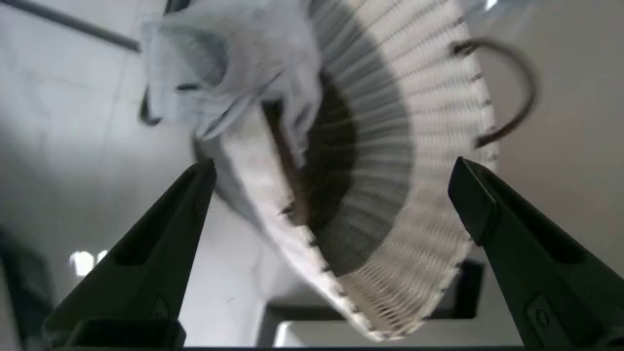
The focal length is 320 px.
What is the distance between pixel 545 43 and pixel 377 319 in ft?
3.109

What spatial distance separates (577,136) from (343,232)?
685 mm

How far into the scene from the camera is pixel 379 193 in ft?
1.994

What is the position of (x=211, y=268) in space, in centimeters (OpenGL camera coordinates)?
(-22.2, -21.6, -72.2)

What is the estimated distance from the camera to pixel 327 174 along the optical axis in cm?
73.7

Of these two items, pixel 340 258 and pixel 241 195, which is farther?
pixel 340 258

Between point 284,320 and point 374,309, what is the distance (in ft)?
1.289

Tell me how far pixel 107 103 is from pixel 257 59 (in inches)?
21.05

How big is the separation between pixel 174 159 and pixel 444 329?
39.45 inches

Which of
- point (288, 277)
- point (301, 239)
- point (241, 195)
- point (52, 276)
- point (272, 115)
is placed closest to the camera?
point (272, 115)

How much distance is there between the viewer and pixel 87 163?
1.924 ft

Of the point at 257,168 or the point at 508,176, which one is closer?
the point at 257,168

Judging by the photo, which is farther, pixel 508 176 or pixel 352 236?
pixel 508 176

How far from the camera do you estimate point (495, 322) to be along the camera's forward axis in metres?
1.077

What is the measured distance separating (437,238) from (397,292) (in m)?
0.102

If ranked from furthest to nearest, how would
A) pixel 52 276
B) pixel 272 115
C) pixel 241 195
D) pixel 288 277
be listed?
pixel 288 277 → pixel 52 276 → pixel 241 195 → pixel 272 115

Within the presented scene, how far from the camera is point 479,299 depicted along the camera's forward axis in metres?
1.148

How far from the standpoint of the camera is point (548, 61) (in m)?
0.876

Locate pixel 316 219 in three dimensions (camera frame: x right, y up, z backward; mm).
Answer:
(19, -98, -691)

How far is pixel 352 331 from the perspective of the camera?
77.1cm

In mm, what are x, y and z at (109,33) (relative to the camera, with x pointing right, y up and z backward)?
(-377, 269, -593)

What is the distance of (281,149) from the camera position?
0.241 meters

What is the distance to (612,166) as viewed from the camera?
0.736m
